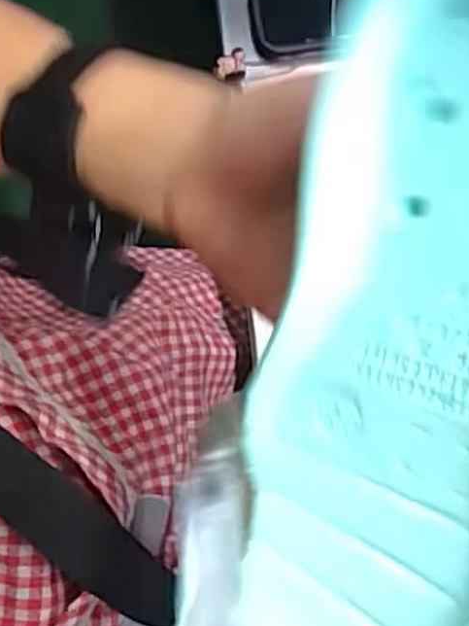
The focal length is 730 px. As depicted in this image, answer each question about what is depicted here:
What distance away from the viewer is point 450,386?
7.03 inches

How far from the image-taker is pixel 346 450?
7.85 inches

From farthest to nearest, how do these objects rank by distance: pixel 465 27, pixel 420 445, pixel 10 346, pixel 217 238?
pixel 10 346 → pixel 217 238 → pixel 420 445 → pixel 465 27

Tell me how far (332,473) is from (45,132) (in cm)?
16.8

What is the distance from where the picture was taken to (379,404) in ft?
0.625

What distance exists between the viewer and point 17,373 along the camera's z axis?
0.385 m

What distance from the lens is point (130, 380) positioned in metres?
0.425

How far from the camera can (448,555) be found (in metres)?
0.183

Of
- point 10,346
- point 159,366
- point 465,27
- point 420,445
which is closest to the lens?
point 465,27

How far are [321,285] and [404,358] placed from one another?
0.094 feet

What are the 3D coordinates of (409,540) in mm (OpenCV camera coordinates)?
(46, 60, 190)

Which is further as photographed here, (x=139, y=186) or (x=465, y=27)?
(x=139, y=186)

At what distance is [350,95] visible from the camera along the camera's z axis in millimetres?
177

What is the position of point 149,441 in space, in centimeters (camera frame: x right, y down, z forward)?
(-5.0, 7.6, 42.6)

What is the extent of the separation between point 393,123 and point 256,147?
0.217ft

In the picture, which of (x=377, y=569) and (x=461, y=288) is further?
(x=377, y=569)

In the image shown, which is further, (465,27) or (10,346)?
(10,346)

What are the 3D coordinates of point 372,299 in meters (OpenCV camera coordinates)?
(0.035, -0.003, 0.186)

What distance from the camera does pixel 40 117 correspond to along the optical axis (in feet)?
0.912

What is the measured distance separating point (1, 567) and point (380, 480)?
0.214 m

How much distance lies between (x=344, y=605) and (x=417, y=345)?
0.247ft

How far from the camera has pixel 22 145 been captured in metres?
0.287

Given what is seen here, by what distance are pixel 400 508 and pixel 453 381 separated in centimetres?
3.8
